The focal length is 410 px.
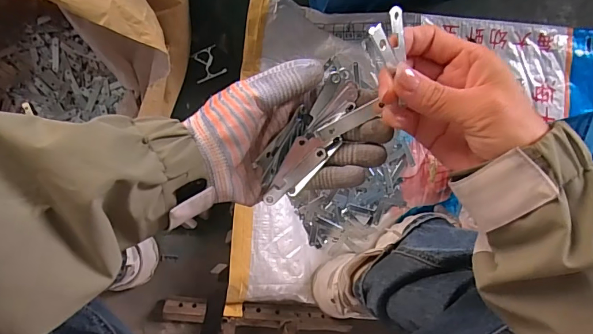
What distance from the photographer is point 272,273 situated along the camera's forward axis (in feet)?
2.075

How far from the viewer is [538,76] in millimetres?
745

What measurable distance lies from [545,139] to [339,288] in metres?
0.430

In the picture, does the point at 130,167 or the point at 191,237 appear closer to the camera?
the point at 130,167

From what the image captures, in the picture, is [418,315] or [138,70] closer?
[418,315]

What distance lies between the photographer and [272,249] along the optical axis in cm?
63.8

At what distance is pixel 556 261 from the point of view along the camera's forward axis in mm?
200

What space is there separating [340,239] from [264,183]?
1.417 feet

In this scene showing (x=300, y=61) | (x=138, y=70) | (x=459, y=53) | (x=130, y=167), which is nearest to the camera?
(x=130, y=167)

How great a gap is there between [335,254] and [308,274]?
0.057 metres

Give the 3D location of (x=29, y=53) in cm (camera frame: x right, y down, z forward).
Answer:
(-42.5, -18.0, 65.2)

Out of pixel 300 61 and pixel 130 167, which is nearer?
pixel 130 167

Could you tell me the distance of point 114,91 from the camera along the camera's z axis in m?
0.645

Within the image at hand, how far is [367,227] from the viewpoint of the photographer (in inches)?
27.42

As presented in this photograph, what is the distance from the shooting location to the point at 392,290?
0.510 meters

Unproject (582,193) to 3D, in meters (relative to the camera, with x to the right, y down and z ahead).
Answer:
(0.145, 0.014, 0.207)

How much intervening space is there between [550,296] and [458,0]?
26.14 inches

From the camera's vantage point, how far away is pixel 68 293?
0.679ft

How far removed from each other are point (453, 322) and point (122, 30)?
479 mm

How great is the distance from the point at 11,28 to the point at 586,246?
795mm

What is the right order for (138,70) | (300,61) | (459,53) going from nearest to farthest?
(459,53) → (300,61) → (138,70)

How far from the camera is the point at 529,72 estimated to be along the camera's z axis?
0.748 metres

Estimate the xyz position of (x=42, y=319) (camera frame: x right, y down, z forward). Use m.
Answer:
(-0.126, 0.076, 0.203)
